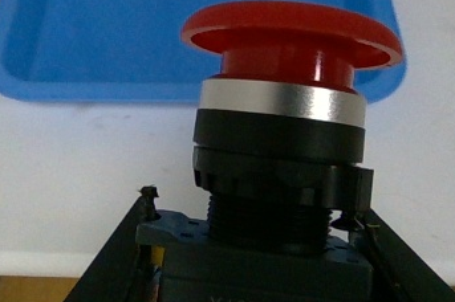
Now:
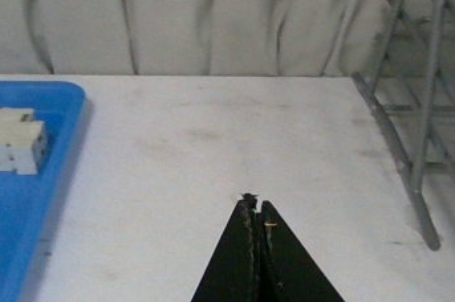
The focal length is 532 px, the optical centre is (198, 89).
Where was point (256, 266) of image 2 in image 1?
on the gripper
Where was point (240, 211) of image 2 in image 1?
on the gripper
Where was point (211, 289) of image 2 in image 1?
on the gripper
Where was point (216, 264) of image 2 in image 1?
on the gripper
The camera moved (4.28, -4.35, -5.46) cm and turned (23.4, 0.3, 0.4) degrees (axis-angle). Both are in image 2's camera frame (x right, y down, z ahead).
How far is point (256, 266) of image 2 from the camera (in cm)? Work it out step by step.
Match in image 1: it moves with the camera, so can't triangulate
Depth ≈ 7.9 cm
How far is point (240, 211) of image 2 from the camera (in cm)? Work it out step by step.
Match in image 1: it moves with the camera, so can't triangulate
Depth ≈ 9.3 cm
